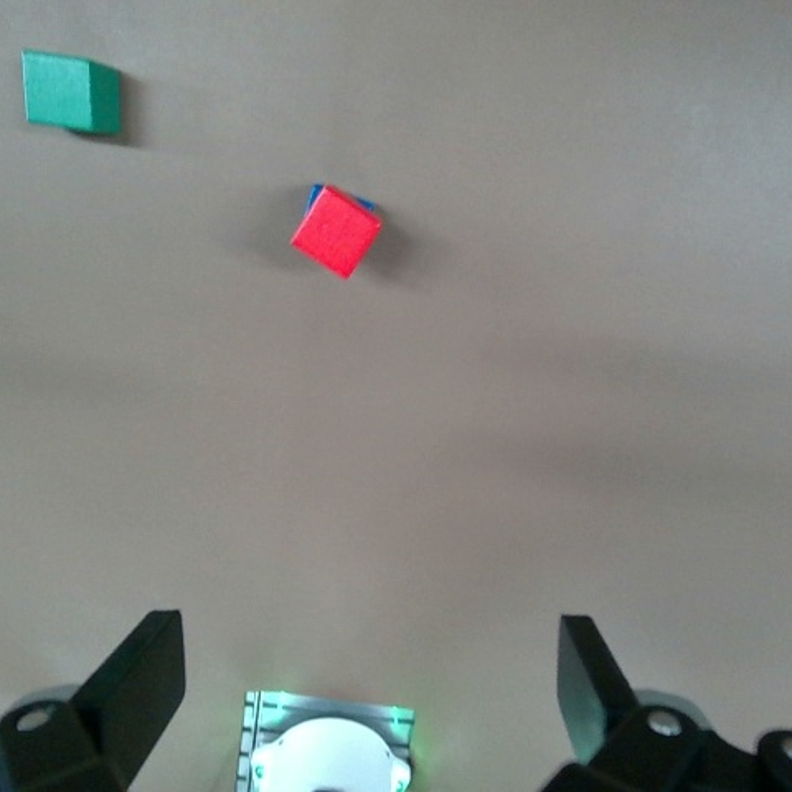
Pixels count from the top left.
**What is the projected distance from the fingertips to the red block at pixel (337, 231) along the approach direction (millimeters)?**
around 327 mm

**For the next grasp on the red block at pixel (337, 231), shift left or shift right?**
left

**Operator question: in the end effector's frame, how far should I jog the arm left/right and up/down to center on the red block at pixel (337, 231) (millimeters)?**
left: 47 mm / up: 146 mm

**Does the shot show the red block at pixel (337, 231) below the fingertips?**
no

